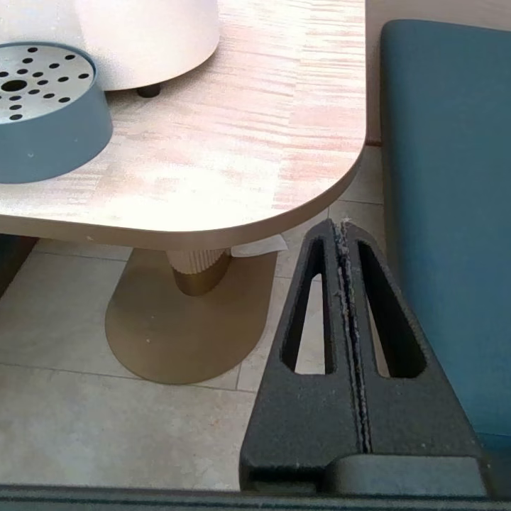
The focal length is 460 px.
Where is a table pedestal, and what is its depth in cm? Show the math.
Location: (184, 332)
Edges: (106, 316), (266, 317)
Size in the image = √((266 - 106)² + (317 - 316)²) = 160 px
Actual size ≈ 38.4 cm
Distance = focal length × actual size / size in the image = 460 × 38.4 / 160 = 110.4 cm
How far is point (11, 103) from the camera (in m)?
0.31
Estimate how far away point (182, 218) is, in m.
0.31
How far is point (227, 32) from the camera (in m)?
0.52
